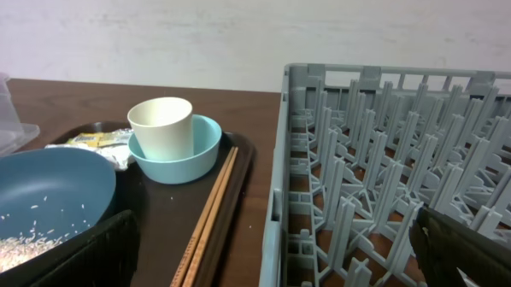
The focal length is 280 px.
- how much to nudge the hand left or right for the small light-blue cup at (x=181, y=171)
A: right 11.0 cm
B: left 11.0 cm
- B
- Is the white cup at (x=160, y=116) positioned less than 70 cm from the arm's fingertips?
A: Yes
B: No
- A
- How much does the wrist need to advance for the fingertips to be even with the small light-blue cup at (x=181, y=171)?
A: 9.7 cm
B: 21.4 cm
C: 46.8 cm
- B
